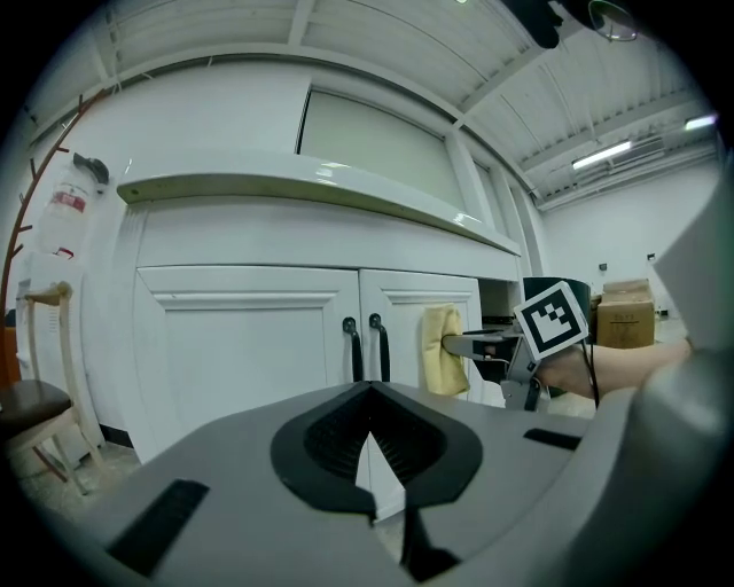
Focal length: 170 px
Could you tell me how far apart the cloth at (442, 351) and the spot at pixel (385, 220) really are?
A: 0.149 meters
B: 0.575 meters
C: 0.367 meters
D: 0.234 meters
D
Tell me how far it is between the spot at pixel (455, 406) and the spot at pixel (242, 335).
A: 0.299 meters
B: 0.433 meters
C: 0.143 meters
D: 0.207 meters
D
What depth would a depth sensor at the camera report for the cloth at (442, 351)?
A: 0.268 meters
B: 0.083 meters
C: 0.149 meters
A
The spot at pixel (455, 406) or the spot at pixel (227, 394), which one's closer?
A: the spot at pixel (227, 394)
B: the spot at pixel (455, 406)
B
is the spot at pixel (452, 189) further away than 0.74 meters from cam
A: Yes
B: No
A
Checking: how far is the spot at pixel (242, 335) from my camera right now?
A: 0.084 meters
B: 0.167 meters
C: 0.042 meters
B
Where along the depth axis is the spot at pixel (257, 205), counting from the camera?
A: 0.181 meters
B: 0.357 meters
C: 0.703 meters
A
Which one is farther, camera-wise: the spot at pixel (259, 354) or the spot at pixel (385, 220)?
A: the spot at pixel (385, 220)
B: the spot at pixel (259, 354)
A
